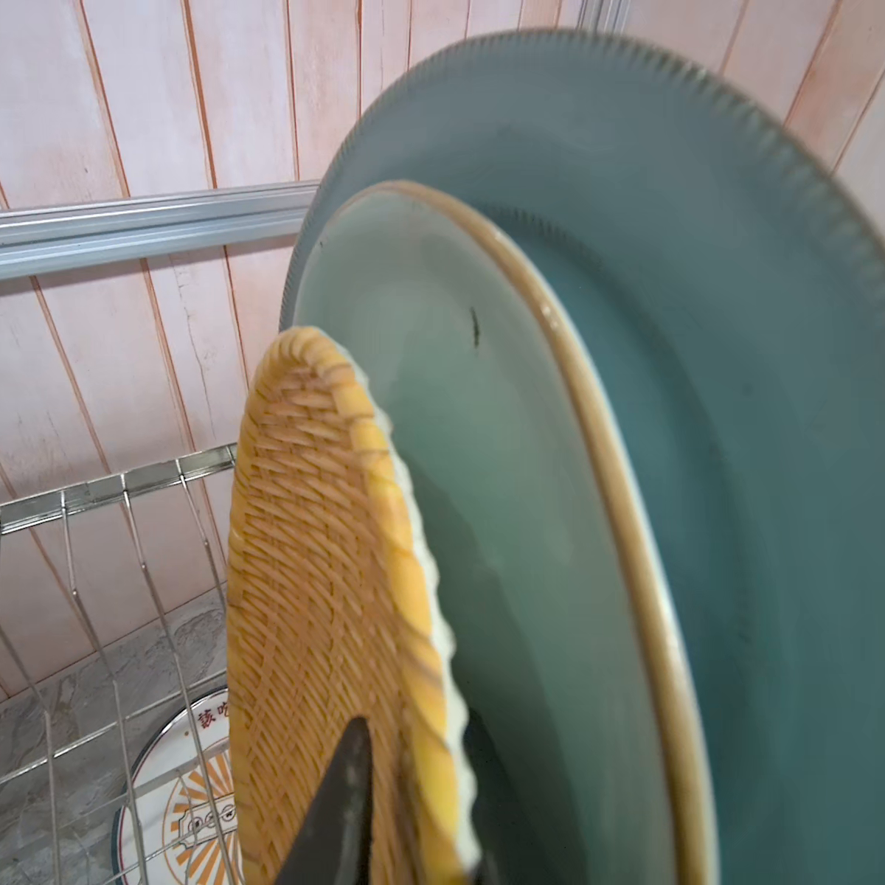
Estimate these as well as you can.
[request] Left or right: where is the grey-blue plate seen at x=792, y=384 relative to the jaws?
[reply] right
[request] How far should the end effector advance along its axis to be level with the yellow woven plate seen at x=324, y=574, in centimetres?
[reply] 4.5 cm
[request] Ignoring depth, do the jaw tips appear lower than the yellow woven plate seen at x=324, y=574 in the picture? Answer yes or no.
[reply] yes
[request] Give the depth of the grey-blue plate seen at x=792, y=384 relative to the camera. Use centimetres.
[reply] 6.4 cm
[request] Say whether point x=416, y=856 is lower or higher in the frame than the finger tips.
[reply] lower
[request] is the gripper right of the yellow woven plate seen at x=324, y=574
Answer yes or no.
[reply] yes
